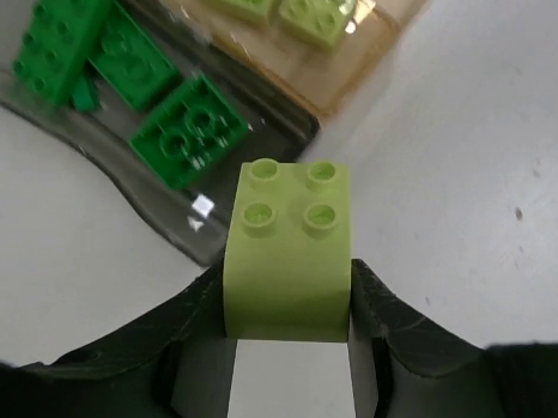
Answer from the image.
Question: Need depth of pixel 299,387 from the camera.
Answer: 270 mm

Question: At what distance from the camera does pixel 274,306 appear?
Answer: 115 mm

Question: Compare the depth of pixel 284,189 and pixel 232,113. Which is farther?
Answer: pixel 232,113

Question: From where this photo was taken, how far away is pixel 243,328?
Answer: 119 mm

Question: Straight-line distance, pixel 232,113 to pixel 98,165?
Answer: 69 mm

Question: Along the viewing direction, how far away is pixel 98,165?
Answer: 226 mm

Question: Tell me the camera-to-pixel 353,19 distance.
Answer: 253 mm

